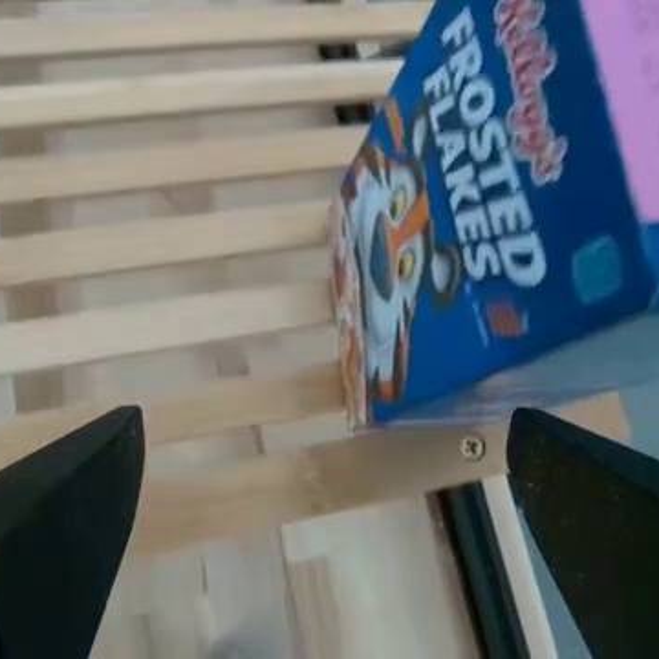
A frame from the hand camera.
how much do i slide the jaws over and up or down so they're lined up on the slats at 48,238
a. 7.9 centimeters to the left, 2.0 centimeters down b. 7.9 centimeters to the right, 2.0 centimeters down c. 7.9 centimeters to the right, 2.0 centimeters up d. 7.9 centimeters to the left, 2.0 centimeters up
d
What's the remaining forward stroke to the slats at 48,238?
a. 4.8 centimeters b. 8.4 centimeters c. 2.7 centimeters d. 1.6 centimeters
b
